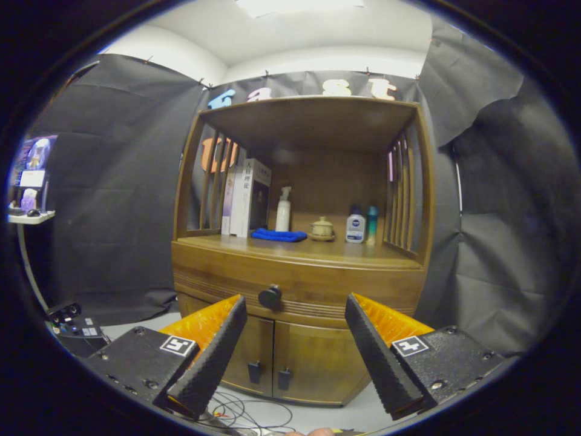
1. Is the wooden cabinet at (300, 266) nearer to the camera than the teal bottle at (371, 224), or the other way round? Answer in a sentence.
The nearer one is the wooden cabinet.
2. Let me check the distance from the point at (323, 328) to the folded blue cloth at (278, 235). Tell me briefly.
About 32.1 cm.
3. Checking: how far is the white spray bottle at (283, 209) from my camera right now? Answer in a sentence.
It's roughly 64.9 cm from the lens.
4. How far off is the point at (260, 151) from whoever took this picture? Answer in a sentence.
The point at (260, 151) sits about 72.5 cm away.
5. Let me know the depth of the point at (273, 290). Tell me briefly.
Maybe 31.8 cm.
